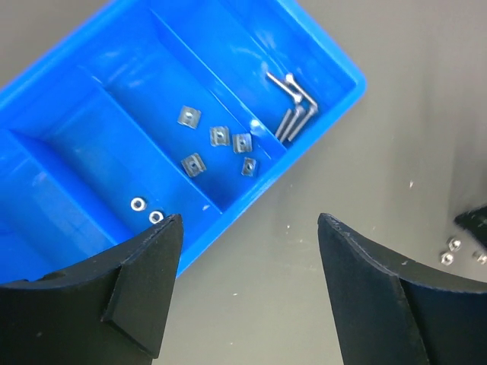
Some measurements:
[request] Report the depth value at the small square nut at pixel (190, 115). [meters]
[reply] Approx. 0.318 m.
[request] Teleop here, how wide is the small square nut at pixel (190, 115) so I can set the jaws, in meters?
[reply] Approx. 0.020 m.
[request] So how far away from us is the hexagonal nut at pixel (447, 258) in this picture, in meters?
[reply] Approx. 0.344 m.
